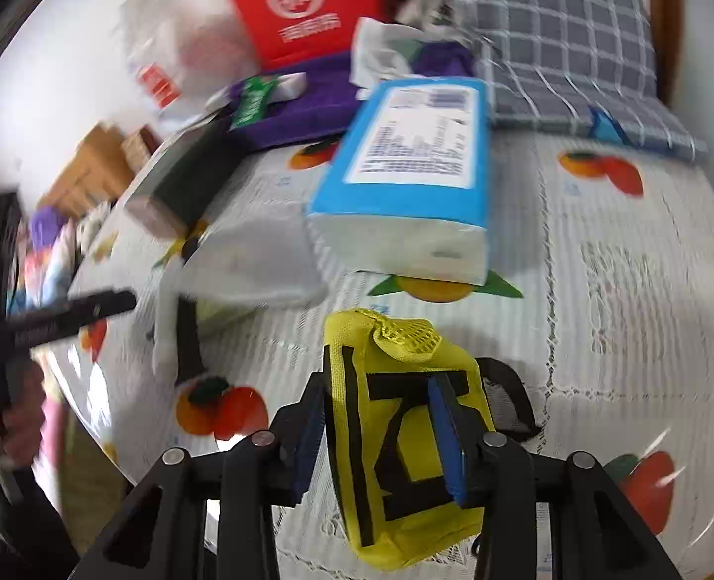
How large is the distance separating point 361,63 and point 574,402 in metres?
0.360

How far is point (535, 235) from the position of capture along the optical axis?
0.553 ft

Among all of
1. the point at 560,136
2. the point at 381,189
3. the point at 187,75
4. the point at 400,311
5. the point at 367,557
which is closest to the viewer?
the point at 367,557

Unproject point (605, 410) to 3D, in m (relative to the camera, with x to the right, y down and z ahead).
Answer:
(0.127, 0.061, 0.108)

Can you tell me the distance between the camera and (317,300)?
0.190 metres

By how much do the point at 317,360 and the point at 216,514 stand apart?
123 millimetres

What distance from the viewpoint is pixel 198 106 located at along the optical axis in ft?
1.419

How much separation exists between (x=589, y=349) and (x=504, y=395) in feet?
0.185

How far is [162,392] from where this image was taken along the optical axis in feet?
0.636

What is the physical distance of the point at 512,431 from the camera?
0.121 metres

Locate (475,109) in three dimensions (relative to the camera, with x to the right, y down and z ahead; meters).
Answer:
(0.072, -0.116, 0.158)

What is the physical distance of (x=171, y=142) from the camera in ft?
1.576

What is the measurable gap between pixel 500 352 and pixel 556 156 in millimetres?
179

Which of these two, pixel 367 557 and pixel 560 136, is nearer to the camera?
pixel 367 557

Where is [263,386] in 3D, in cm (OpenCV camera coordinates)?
(-5.7, 5.8, 17.3)

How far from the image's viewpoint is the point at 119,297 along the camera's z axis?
17.8 cm

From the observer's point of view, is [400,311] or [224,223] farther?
[224,223]

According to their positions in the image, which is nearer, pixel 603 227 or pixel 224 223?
pixel 603 227

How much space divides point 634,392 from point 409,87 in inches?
9.82

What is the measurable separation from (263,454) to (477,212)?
0.399ft

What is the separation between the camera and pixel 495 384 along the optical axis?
135mm

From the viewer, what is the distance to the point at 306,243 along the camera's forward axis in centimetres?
21.8

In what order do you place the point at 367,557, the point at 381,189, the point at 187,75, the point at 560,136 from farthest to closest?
the point at 187,75 → the point at 560,136 → the point at 381,189 → the point at 367,557
